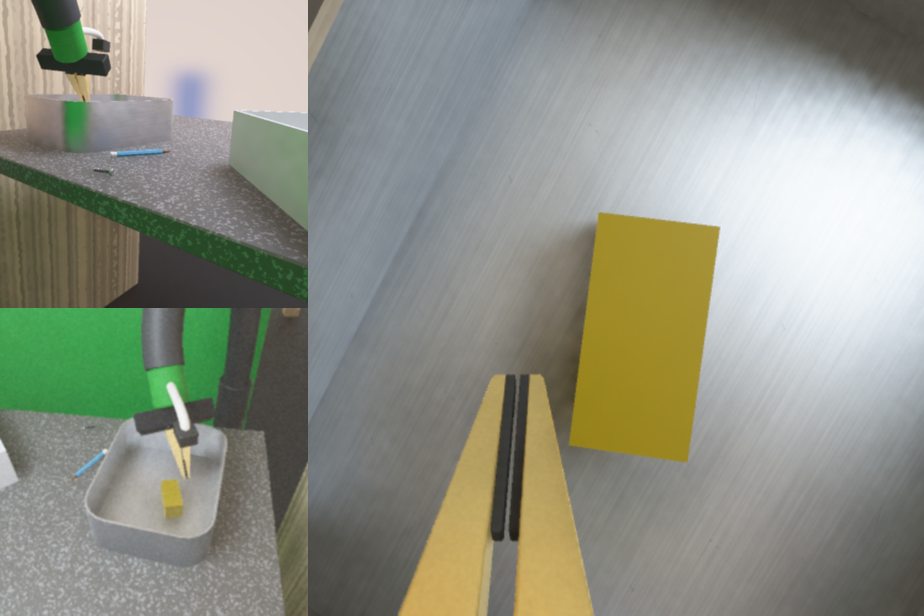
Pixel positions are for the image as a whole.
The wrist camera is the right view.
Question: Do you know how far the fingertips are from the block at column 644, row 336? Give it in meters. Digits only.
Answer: 0.039

